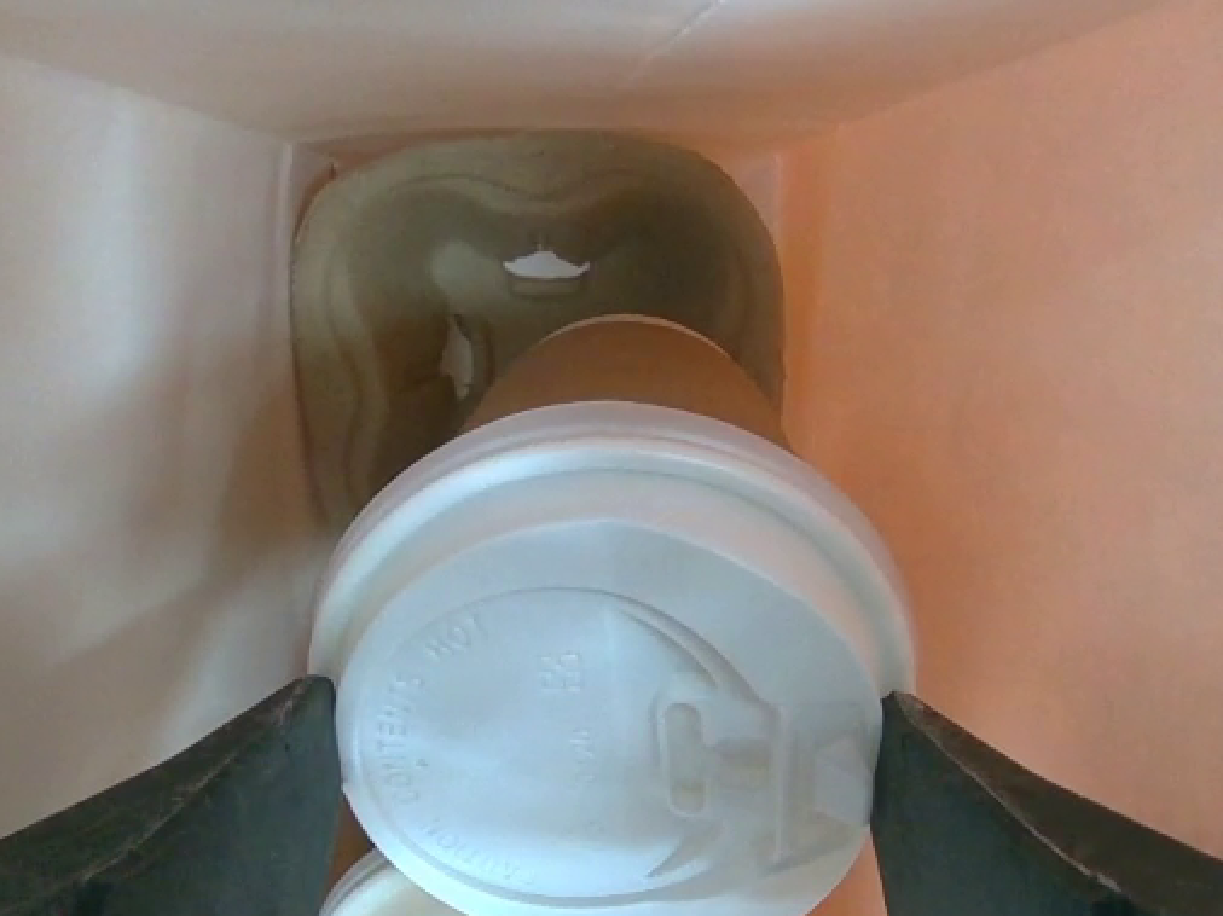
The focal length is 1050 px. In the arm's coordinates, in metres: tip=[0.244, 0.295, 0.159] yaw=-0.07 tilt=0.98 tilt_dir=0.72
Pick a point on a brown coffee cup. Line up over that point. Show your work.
Brown coffee cup: at (593, 716)
Where the gripper would land: (604, 710)
Offset right in the picture: about -0.009 m
Offset up in the picture: about 0.003 m
Picture right, in the arm's axes = (cos(yaw), sin(yaw)) = (cos(-0.07), sin(-0.07)) = (0.998, -0.070)
Picture up, in the arm's axes = (-sin(yaw), cos(yaw)) = (0.070, 0.998)
Move = offset right * picture right + offset up * picture up = -0.009 * (0.998, -0.070) + 0.003 * (0.070, 0.998) = (-0.009, 0.004) m
Target = tip + move = (0.244, 0.295) + (-0.009, 0.004) = (0.235, 0.299) m
Distance to move = sqrt((-0.009)^2 + 0.004^2) = 0.010 m
Lined up to begin with (within 0.02 m)? 0.010 < 0.02, so yes
